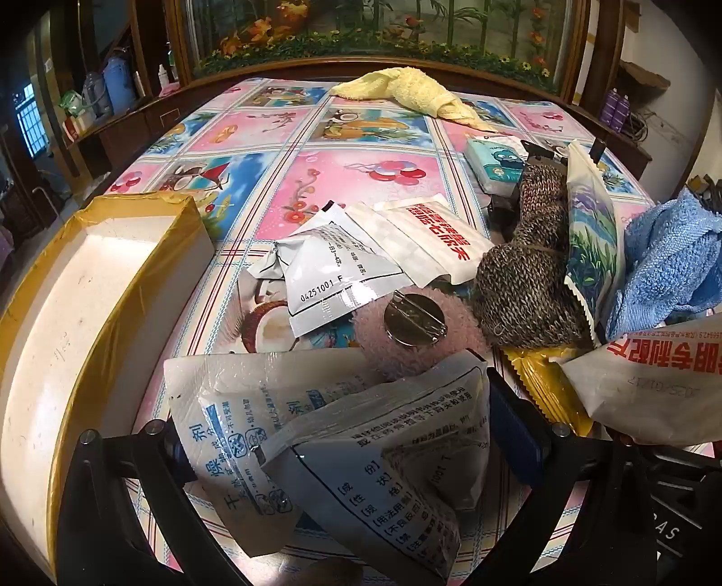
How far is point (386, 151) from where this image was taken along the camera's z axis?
0.229m

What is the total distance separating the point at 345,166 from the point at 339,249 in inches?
5.01

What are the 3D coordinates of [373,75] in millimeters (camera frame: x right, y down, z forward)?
(23, -314, 307)

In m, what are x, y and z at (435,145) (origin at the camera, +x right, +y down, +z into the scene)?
(0.077, -0.149, 0.243)

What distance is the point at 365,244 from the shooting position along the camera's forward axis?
5.55 inches

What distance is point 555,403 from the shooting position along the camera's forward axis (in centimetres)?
9.1

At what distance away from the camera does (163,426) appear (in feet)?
0.215

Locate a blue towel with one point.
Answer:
(664, 266)

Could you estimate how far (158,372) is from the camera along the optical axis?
0.110 m

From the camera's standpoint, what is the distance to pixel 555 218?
0.295 feet

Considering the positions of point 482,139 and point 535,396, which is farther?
point 482,139

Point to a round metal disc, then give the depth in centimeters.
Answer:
[410, 327], 10.0 centimeters

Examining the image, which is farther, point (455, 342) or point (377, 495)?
point (455, 342)

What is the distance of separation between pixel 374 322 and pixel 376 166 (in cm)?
16.0

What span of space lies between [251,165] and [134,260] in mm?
131

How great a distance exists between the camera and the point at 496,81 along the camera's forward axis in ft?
2.624

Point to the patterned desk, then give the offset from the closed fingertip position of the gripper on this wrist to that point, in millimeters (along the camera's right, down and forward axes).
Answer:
(316, 180), offset (-31, -122, 68)

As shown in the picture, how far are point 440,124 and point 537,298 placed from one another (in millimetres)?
296

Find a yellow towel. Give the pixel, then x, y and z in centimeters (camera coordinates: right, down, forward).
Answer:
(406, 93), at (6.4, -26.5, 29.1)

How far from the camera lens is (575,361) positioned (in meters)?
0.085
